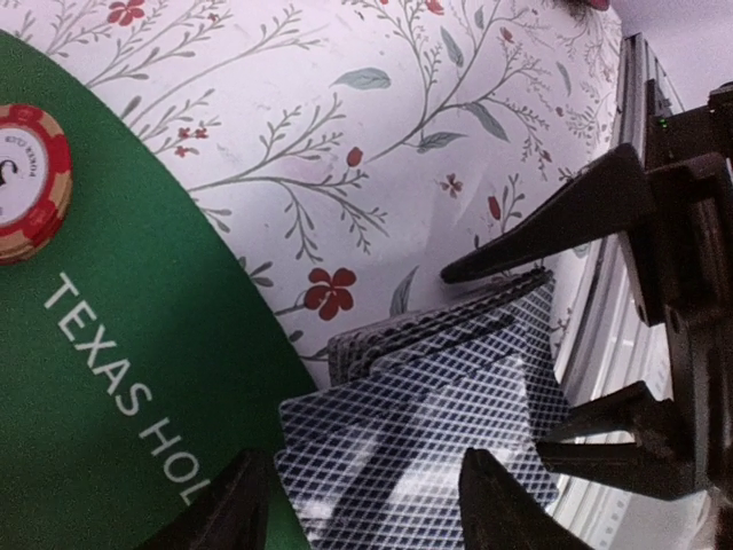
the spot at 396,526 range from camera ... 0.095m
closer to camera (the spot at 326,16 vs the spot at 148,33) ... the spot at 148,33
depth to the spot at 49,403 ... 0.078m
true distance the spot at 254,313 to the spot at 326,16 ... 0.118m
the spot at 254,313 depth ... 0.110m
